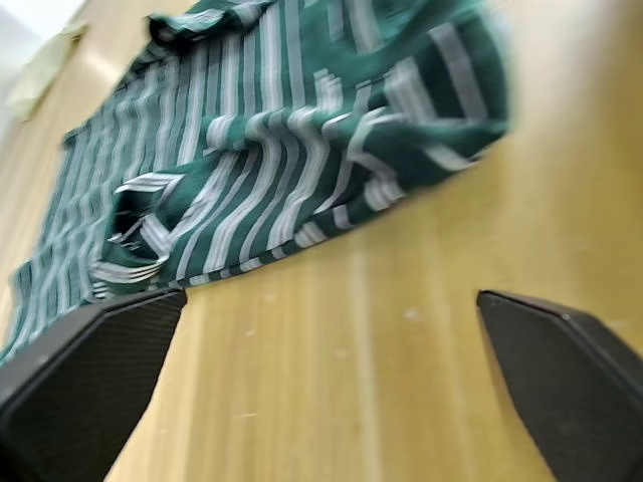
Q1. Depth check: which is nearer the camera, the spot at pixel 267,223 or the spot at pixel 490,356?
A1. spot at pixel 490,356

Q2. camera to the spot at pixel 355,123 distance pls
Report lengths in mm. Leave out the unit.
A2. 129

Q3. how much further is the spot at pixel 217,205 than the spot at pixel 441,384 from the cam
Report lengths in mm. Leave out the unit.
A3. 77

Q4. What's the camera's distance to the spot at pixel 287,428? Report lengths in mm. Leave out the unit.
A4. 130

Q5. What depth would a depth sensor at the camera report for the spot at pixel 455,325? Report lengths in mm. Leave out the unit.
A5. 108

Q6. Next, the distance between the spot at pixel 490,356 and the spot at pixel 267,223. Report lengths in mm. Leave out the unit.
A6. 114

